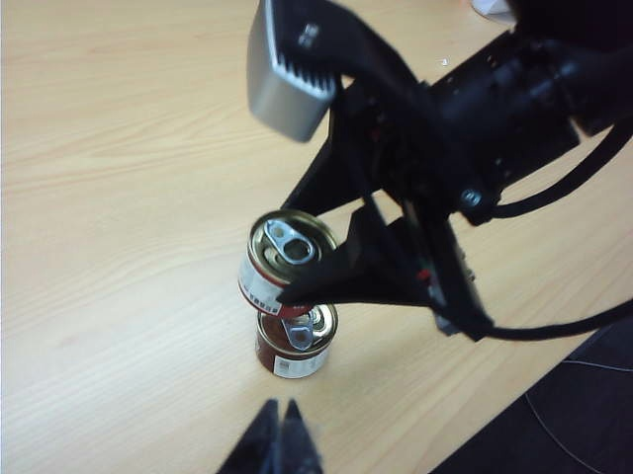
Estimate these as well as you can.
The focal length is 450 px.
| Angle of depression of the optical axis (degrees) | 46 degrees |
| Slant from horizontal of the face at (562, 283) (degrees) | 0 degrees |
